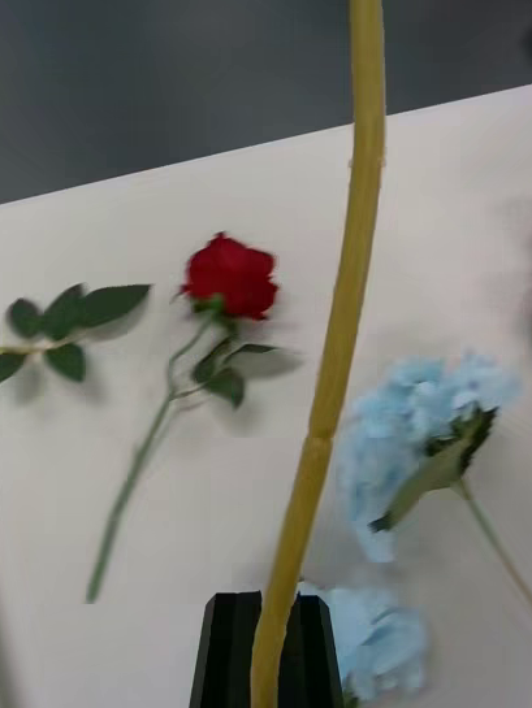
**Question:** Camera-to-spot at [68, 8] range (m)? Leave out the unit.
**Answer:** 1.781

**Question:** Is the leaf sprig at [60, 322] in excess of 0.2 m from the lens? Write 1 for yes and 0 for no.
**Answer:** 1

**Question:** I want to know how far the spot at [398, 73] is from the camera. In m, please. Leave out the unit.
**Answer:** 1.871

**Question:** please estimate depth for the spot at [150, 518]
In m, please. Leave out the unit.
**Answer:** 0.403

